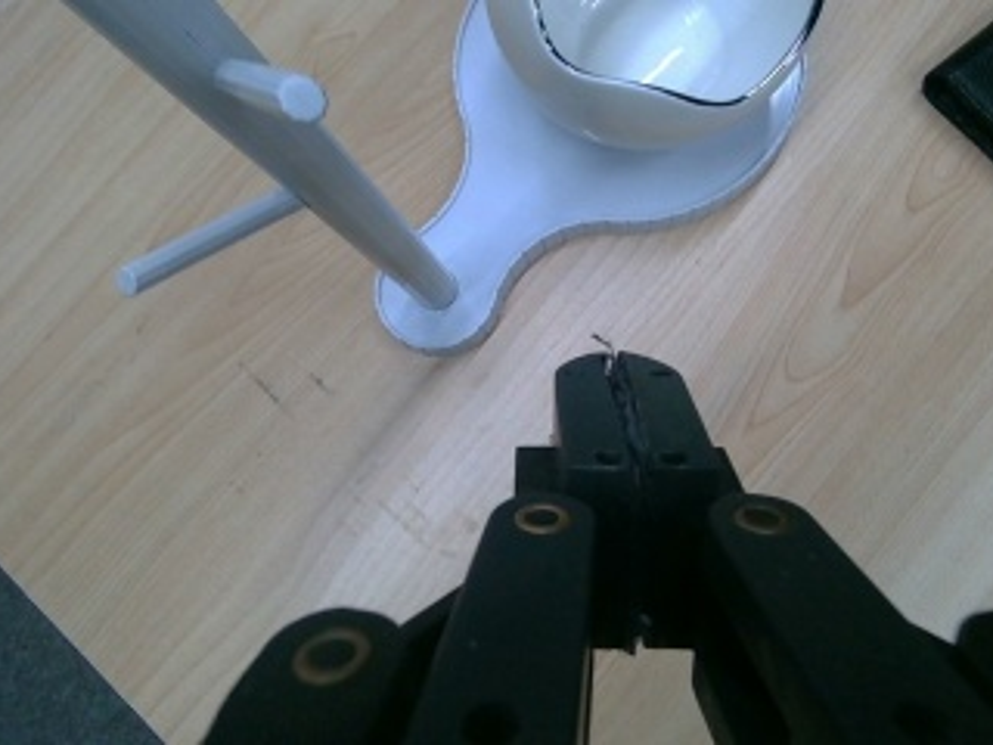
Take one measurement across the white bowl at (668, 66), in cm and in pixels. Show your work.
Actual size ≈ 10.0 cm
Edges: (519, 74), (783, 74)
Size in the image = 783 - 519 = 264 px
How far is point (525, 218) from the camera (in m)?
0.311
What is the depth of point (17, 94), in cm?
36.0
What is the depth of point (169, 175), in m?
0.344
